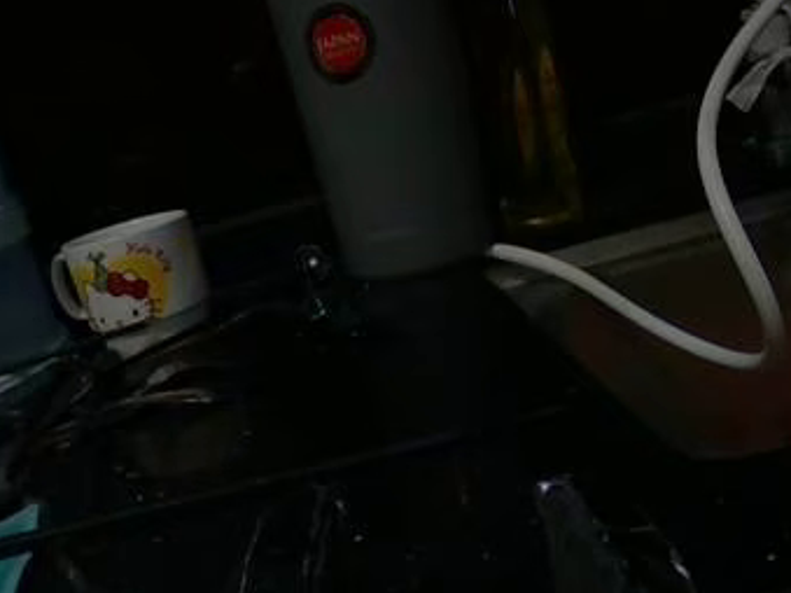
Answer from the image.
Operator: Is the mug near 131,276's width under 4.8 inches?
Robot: Yes
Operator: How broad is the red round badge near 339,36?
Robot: ~1.7 inches
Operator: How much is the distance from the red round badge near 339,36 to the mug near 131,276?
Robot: ~8.1 inches
